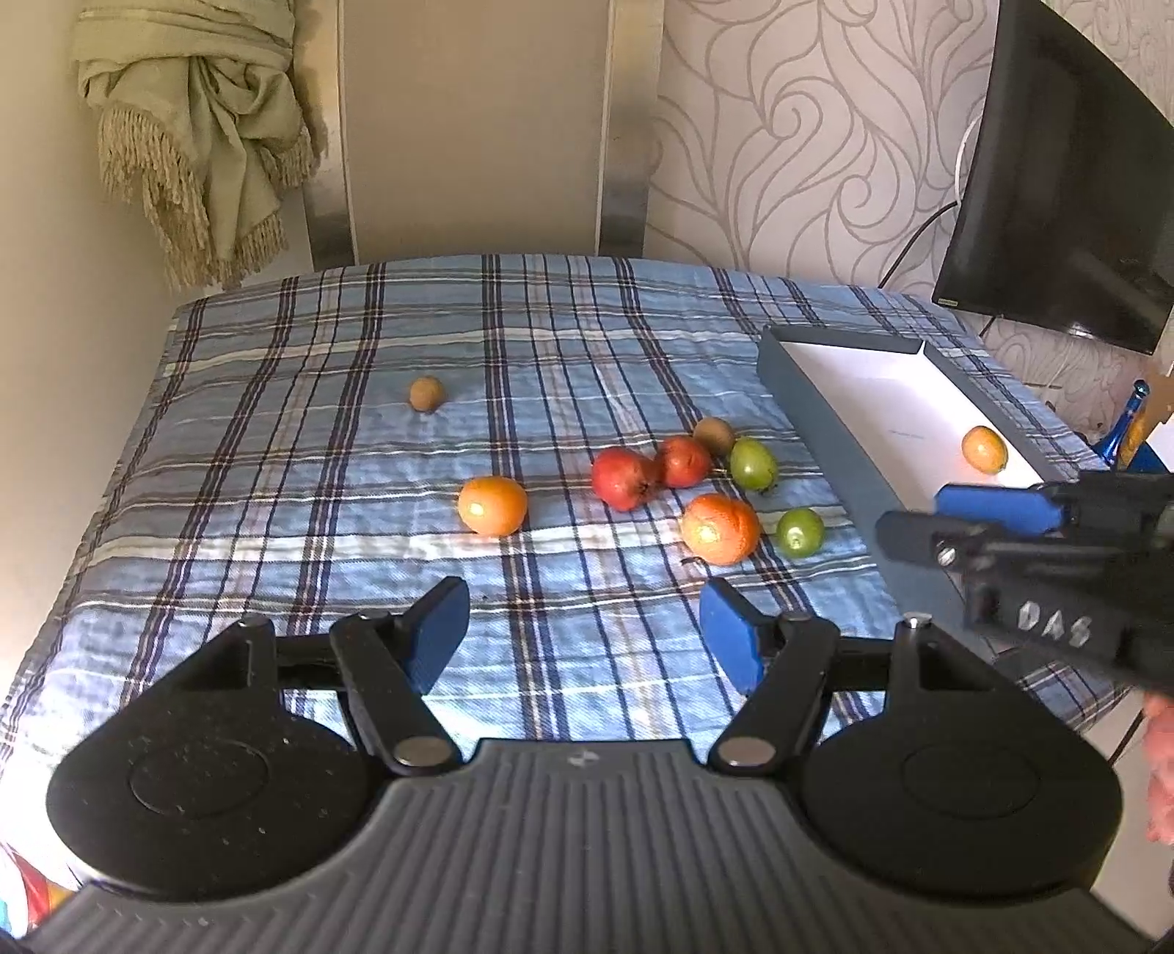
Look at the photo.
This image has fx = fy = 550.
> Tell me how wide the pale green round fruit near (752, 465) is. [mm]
29
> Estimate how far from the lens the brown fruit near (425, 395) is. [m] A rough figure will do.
0.35
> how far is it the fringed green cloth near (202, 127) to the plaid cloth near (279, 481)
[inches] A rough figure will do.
14
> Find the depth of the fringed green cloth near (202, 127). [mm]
325
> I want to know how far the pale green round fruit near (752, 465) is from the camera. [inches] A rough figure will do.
12
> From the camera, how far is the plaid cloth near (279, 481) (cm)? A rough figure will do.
29
